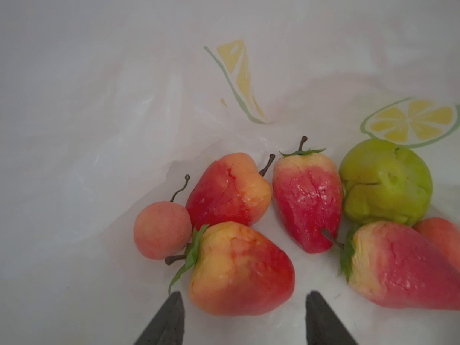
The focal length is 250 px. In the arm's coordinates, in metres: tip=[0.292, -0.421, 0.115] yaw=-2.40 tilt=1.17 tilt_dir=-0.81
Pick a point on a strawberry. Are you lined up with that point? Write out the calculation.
Strawberry: pixel (242, 268)
Spot straight below the gripper: (240, 337)
Offset right in the image: about 0.003 m
Offset up in the image: about 0.030 m
Image right, in the arm's axes = (cos(yaw), sin(yaw)) = (cos(-2.40), sin(-2.40)) = (-0.737, -0.675)
Image up, in the arm's axes = (-sin(yaw), cos(yaw)) = (0.675, -0.737)
Move = offset right * image right + offset up * image up = 0.003 * (-0.737, -0.675) + 0.030 * (0.675, -0.737) = (0.018, -0.024) m
Goal = tip + move = (0.292, -0.421) + (0.018, -0.024) = (0.310, -0.445) m
Distance to move = sqrt(0.018^2 + (-0.024)^2) = 0.030 m
Lined up (within 0.02 m)? 0.030 >= 0.02, so no
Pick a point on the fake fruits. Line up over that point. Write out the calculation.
Fake fruits: pixel (309, 202)
Spot straight below the gripper: (240, 337)
Offset right in the image: about 0.057 m
Offset up in the image: about 0.077 m
Image right, in the arm's axes = (cos(yaw), sin(yaw)) = (cos(-2.40), sin(-2.40)) = (-0.737, -0.675)
Image up, in the arm's axes = (-sin(yaw), cos(yaw)) = (0.675, -0.737)
Move = offset right * image right + offset up * image up = 0.057 * (-0.737, -0.675) + 0.077 * (0.675, -0.737) = (0.010, -0.095) m
Goal = tip + move = (0.292, -0.421) + (0.010, -0.095) = (0.302, -0.516) m
Distance to move = sqrt(0.010^2 + (-0.095)^2) = 0.096 m
Already lined up (within 0.02 m)? 0.096 >= 0.02, so no
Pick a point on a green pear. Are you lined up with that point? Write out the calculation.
Green pear: pixel (384, 183)
Spot straight below the gripper: (240, 337)
Offset right in the image: about 0.110 m
Offset up in the image: about 0.083 m
Image right, in the arm's axes = (cos(yaw), sin(yaw)) = (cos(-2.40), sin(-2.40)) = (-0.737, -0.675)
Image up, in the arm's axes = (-sin(yaw), cos(yaw)) = (0.675, -0.737)
Move = offset right * image right + offset up * image up = 0.110 * (-0.737, -0.675) + 0.083 * (0.675, -0.737) = (-0.025, -0.135) m
Goal = tip + move = (0.292, -0.421) + (-0.025, -0.135) = (0.267, -0.556) m
Distance to move = sqrt((-0.025)^2 + (-0.135)^2) = 0.137 m
Lined up (within 0.02 m)? 0.137 >= 0.02, so no
